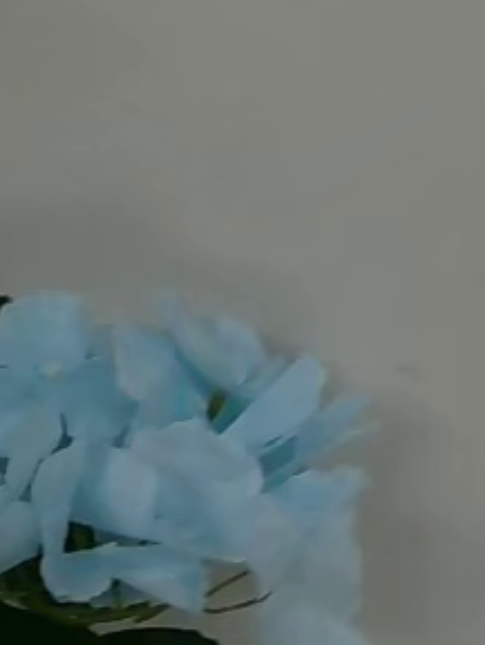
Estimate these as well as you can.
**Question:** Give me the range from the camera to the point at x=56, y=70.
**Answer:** 28.1 cm

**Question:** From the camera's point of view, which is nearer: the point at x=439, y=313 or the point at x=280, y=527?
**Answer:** The point at x=280, y=527

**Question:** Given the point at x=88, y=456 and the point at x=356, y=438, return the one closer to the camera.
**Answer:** The point at x=88, y=456

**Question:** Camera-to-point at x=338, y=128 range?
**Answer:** 27.0 cm

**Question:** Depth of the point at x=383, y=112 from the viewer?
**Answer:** 26.8 cm

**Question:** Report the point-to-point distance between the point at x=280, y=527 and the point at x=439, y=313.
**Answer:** 9.8 cm

